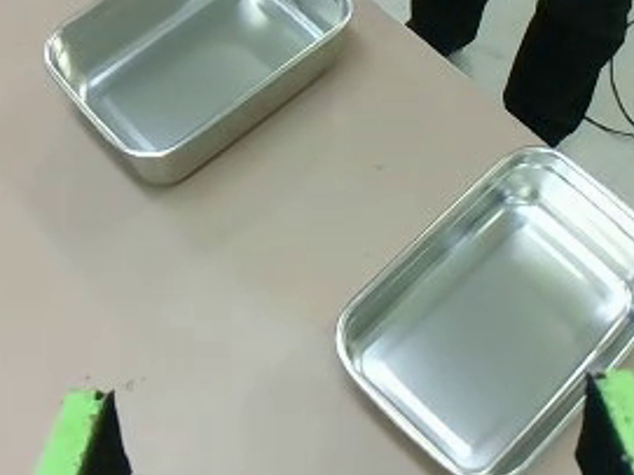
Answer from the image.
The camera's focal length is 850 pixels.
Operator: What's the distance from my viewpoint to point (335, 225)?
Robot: About 0.532m.
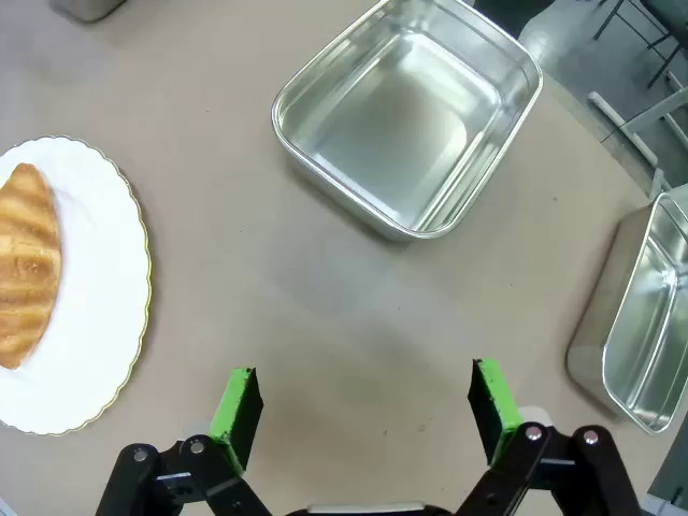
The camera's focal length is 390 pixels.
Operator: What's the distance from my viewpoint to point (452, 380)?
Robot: About 0.258m.
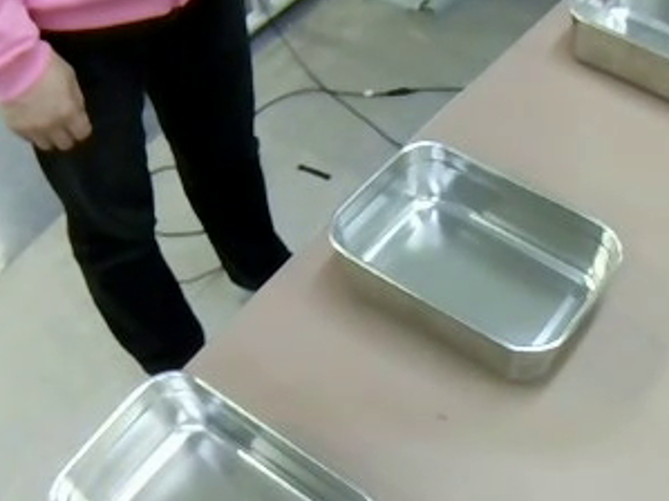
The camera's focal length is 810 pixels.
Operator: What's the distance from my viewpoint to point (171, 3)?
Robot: About 0.930m.
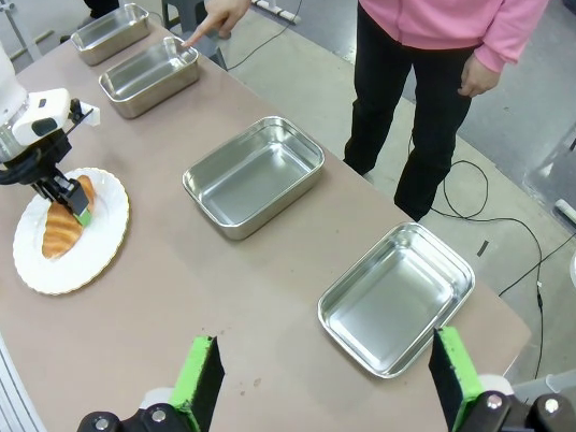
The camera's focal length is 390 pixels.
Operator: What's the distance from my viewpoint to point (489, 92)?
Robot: About 2.028m.
